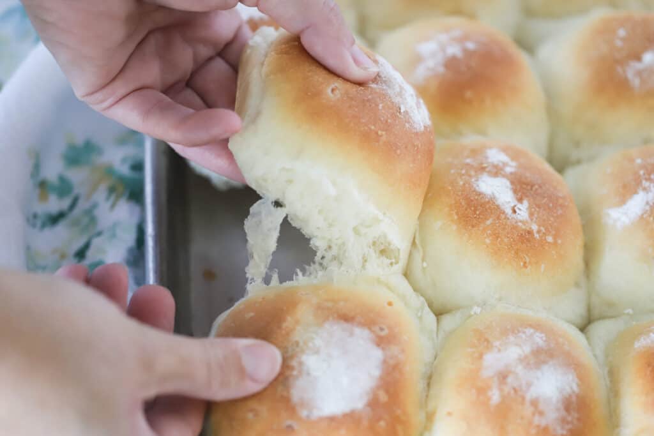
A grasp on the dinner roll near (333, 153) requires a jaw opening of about 0.049 m.
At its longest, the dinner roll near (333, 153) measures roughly 0.072 m.
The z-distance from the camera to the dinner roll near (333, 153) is 0.242 m.
